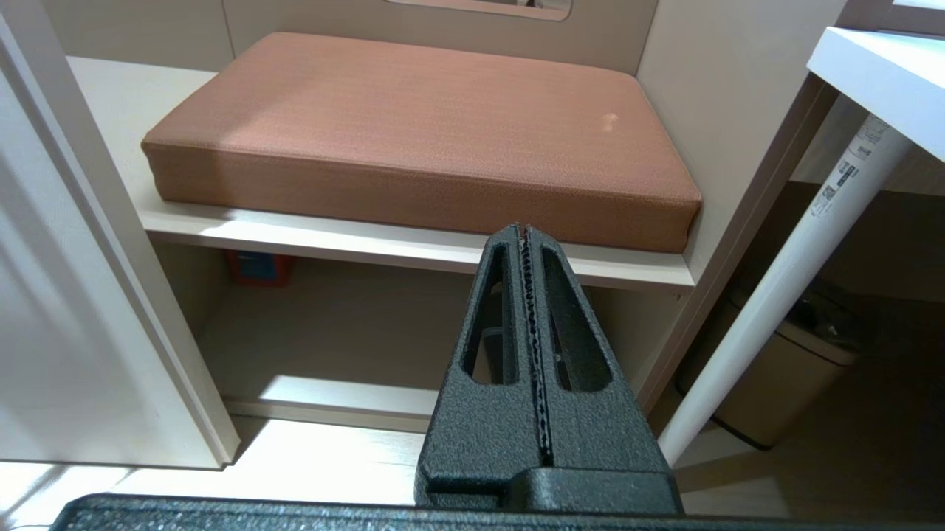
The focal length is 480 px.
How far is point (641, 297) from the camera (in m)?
0.753
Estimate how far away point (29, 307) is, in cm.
52.4
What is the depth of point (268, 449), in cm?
80.5
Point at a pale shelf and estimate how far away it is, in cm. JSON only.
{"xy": [369, 247], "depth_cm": 58.1}
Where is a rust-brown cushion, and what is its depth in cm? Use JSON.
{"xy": [421, 125], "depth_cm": 62.5}
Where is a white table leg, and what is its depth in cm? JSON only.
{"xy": [796, 272], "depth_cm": 46.6}
